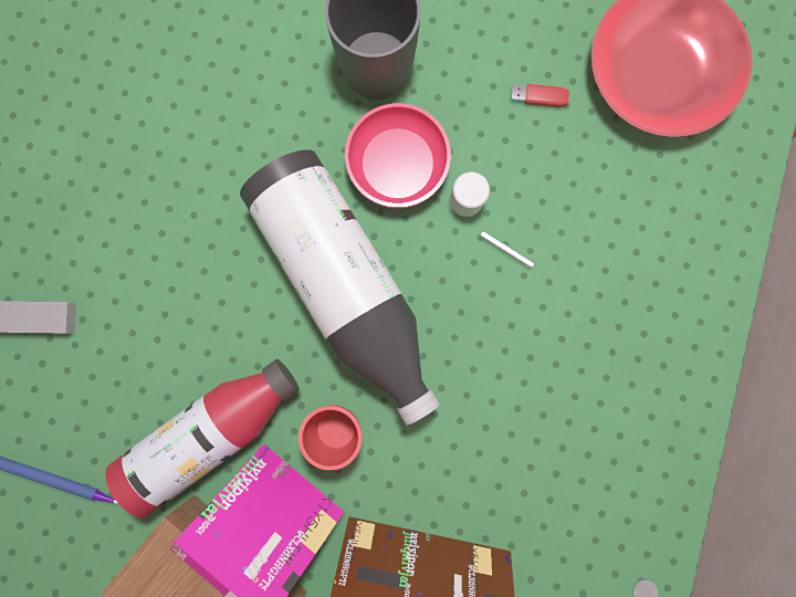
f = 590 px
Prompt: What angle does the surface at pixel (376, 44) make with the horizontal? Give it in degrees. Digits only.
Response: 0

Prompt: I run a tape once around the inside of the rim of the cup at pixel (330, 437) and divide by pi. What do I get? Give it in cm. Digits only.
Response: 4.1

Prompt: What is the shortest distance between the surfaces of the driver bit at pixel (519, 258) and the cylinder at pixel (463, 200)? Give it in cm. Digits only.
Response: 1.5

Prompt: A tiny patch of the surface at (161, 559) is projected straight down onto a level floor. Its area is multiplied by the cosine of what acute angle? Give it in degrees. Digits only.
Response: 0

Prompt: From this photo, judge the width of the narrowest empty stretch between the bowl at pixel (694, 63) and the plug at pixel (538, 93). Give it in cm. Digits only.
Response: 2.3

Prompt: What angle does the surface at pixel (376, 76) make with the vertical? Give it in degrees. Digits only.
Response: 3

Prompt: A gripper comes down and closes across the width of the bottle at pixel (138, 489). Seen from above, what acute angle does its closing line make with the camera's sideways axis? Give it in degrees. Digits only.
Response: 53

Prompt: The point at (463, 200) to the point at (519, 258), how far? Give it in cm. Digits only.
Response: 6.9

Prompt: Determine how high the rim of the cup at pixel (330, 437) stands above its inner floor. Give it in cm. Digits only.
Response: 4.2

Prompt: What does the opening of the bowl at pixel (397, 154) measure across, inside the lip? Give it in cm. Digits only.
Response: 7.8

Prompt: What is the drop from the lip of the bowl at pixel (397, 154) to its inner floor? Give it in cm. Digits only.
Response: 2.2

